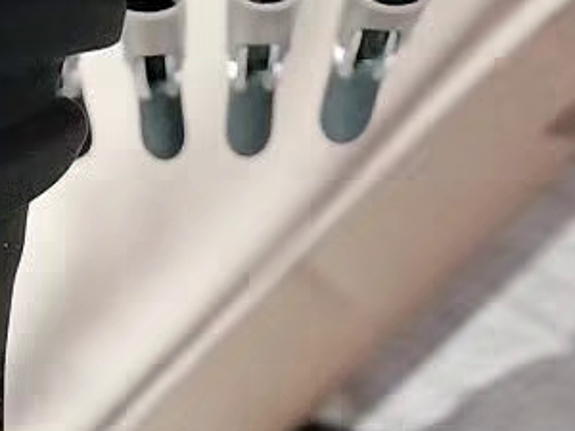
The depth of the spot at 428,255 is 17.0 in.
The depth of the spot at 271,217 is 13.7 in.
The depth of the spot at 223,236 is 13.2 in.
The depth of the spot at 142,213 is 11.8 in.
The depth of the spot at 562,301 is 25.2 in.
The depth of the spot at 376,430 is 24.1 in.
